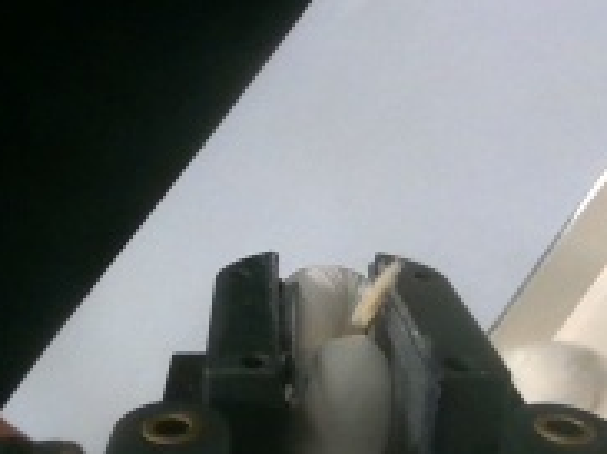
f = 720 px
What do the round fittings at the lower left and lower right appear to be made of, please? Their rings appear to be made of a brass-coloured metal.
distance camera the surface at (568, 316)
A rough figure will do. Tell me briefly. It's about 23 centimetres away.
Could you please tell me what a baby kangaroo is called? A joey
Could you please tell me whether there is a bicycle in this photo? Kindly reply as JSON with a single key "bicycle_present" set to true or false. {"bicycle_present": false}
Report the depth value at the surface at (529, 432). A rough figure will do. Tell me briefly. Roughly 7 centimetres from the viewpoint.
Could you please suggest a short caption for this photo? Dark gripper holding soft white pieces
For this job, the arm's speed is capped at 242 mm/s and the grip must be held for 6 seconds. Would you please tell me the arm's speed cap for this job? The arm's speed is capped at 242 mm/s.
